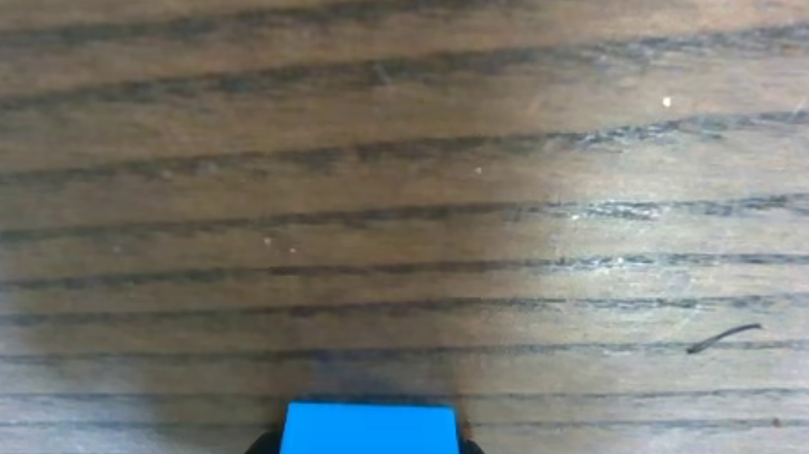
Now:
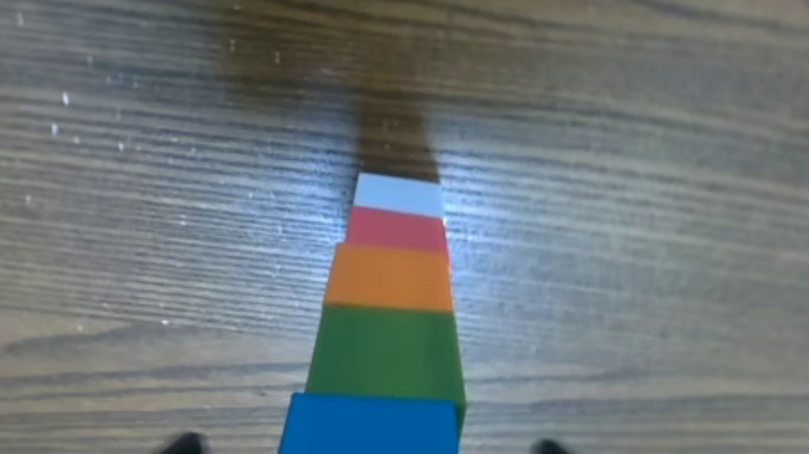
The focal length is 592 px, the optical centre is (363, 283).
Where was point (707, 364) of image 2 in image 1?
out of view
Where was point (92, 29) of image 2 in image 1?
out of view
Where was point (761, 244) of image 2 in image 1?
out of view
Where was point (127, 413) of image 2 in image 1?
out of view
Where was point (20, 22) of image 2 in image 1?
out of view
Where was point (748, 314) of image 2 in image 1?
out of view
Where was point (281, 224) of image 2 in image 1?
out of view
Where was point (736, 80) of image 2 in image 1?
out of view
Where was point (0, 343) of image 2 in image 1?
out of view
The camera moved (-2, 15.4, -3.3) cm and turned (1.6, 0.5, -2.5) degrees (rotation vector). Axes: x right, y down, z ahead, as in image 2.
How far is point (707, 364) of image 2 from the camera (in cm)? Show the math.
Match in image 1: out of view, so can't triangulate
Depth ≈ 21.2 cm
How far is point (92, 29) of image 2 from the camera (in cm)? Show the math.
Match in image 1: out of view, so can't triangulate
Depth ≈ 16.4 cm
